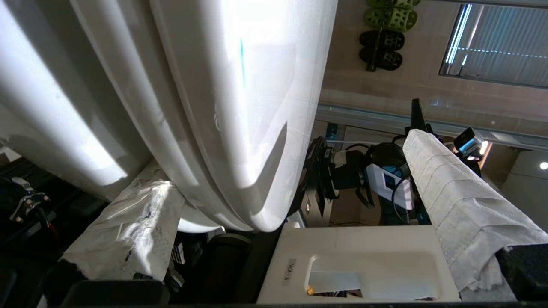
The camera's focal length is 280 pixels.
Where along the depth axis is pixel x=390, y=197, counting from the camera, in cm? Roughly is fine. Digits only.
Answer:
57
How far does pixel x=352, y=75 sit from pixel x=387, y=131, in cm? Roughly is fine. Digits only.
Answer:
50
Give the depth of pixel x=412, y=27 relative to the camera. In cm, please. Roughly is fine. Digits only.
Answer:
135
Is pixel x=352, y=75 or pixel x=387, y=131 the nearer one?
Answer:
pixel x=387, y=131
How far is it from pixel x=390, y=197 over to pixel x=412, y=27, in cm? Roughly is fine. Digits only.
Answer:
115
What's the camera depth reading for pixel x=462, y=125, in cm? Roughly is fine. Digits only.
Answer:
106
depth of pixel x=394, y=127
In cm, please. Roughly is fine. Digits only.
Answer:
114
How far back from the lens is pixel x=301, y=232, in cm? Roughly is fine. Digits only.
Answer:
40
